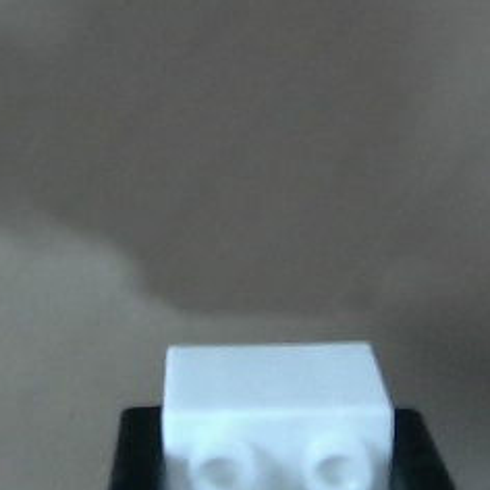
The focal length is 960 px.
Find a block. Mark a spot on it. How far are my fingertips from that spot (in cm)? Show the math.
Where the fingertips would meet: pixel (279, 458), depth ~ 16.0 cm
Block: pixel (275, 430), depth ~ 14.1 cm
Ahead = object depth - fingertip depth = 14.1 - 16.0 = -1.9 cm
Right of the fingertips ~ -0.2 cm
Down from the fingertips ~ -1.1 cm
Distance = sqrt(ahead**2 + right**2 + down**2) = sqrt((-1.9)**2 + (-0.2)**2 + (-1.1)**2) = 2.2 cm
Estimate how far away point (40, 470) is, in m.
0.220
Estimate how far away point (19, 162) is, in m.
0.203
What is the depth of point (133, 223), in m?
0.206
